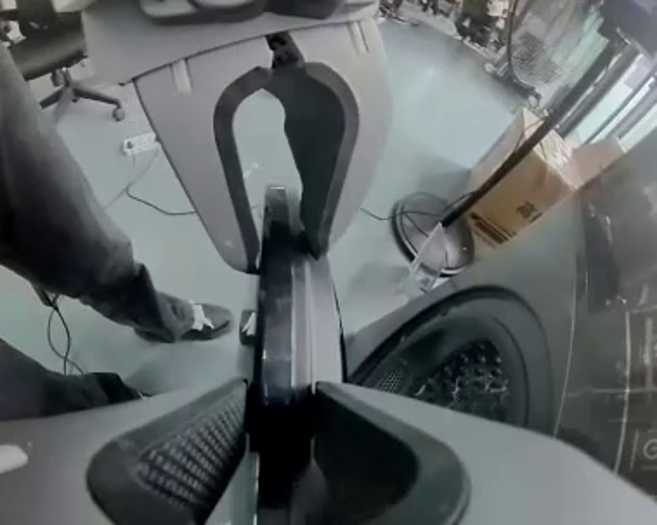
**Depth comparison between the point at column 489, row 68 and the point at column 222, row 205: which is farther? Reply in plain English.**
Measured from the camera, the farther of the point at column 489, row 68 and the point at column 222, row 205 is the point at column 489, row 68.

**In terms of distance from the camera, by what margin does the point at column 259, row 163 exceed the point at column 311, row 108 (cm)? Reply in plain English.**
Measured from the camera, the point at column 259, row 163 sits behind the point at column 311, row 108 by 92.7 centimeters.

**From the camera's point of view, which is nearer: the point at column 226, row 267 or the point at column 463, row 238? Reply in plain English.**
Weighing the point at column 226, row 267 against the point at column 463, row 238 for camera distance, the nearer is the point at column 226, row 267.

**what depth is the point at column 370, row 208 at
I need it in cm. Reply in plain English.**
The distance between the lens and the point at column 370, row 208 is 111.6 centimeters.

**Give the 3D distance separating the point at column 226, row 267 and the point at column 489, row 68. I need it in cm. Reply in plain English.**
The point at column 489, row 68 lies at a distance from the point at column 226, row 267 of about 400.2 centimeters.

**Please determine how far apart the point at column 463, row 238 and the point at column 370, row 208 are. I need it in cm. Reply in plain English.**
In the real scene, the point at column 463, row 238 and the point at column 370, row 208 are separated by 46.2 centimeters, point to point.

